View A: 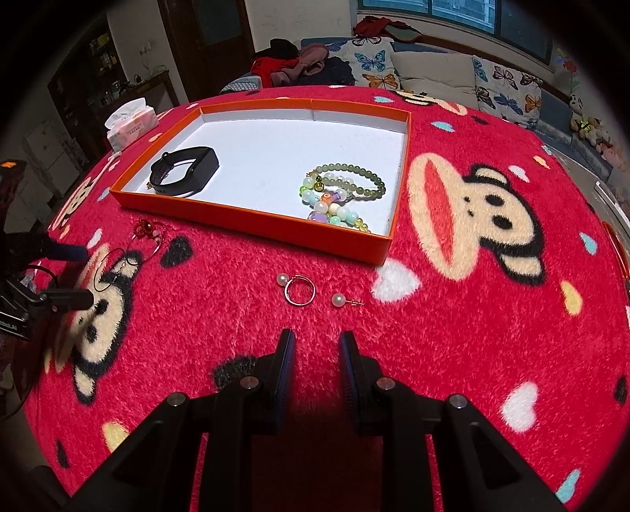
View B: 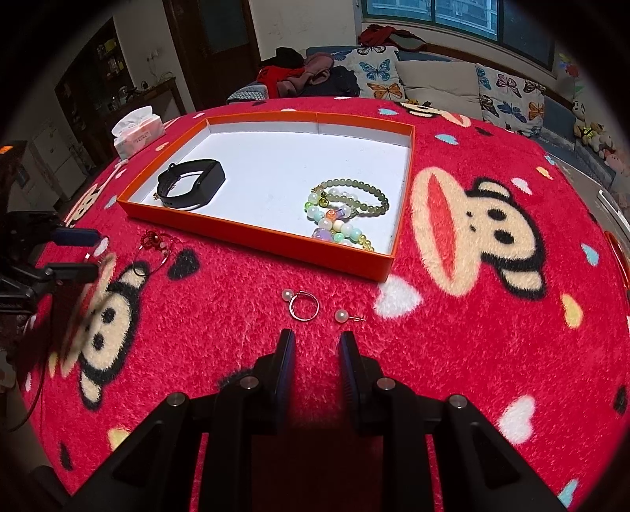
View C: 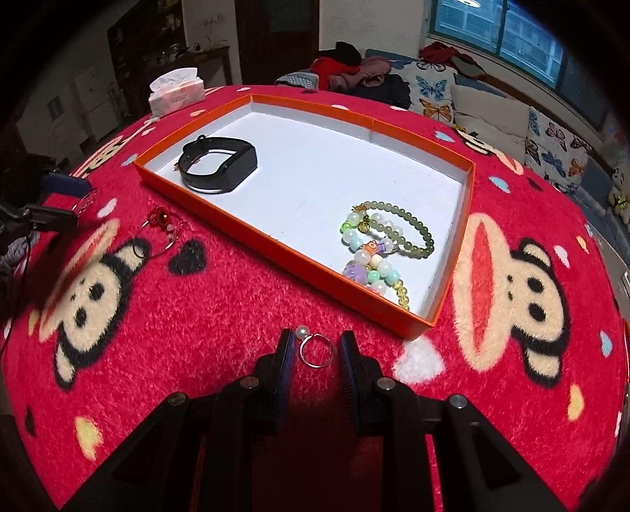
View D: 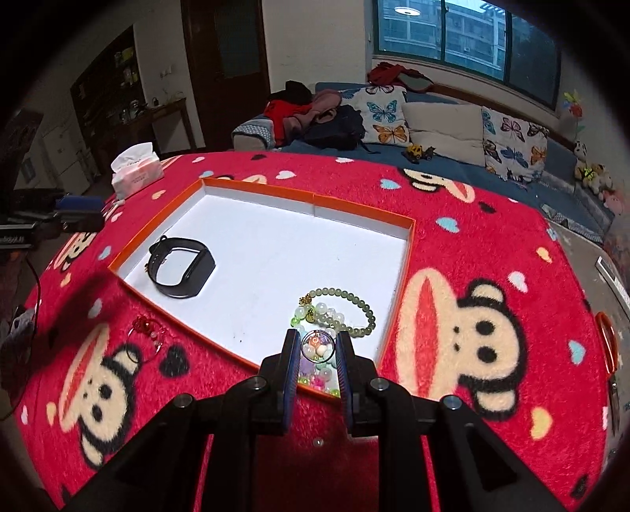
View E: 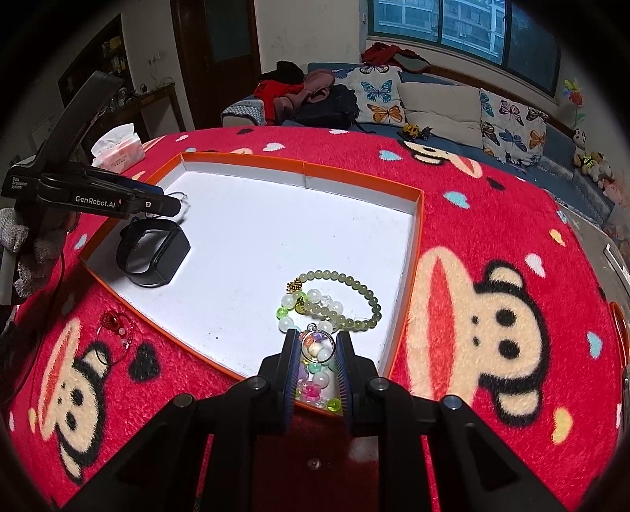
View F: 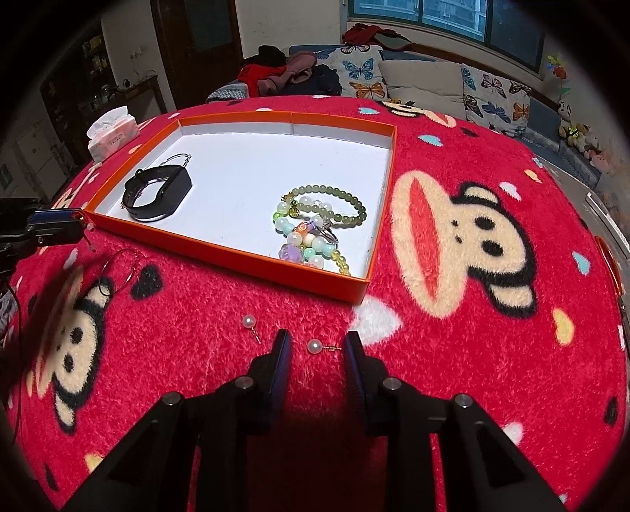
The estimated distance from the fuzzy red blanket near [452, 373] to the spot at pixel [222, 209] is 20 cm.
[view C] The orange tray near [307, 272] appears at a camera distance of 13 cm.
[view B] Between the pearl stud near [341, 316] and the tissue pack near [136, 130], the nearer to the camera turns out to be the pearl stud.
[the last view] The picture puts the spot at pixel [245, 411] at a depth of 7 cm.
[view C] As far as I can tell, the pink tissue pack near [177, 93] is 33 cm from the camera.
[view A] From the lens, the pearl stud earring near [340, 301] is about 14 cm away.
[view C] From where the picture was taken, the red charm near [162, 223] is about 17 cm away.
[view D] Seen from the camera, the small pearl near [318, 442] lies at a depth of 14 cm.
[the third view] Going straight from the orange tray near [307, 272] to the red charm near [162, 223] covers 13 cm.
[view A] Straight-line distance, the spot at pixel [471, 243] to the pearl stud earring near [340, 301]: 11 cm.
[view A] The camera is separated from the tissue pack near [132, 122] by 32 cm.
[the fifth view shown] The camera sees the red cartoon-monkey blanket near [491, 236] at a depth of 20 cm.
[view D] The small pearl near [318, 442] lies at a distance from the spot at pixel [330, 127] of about 146 cm.
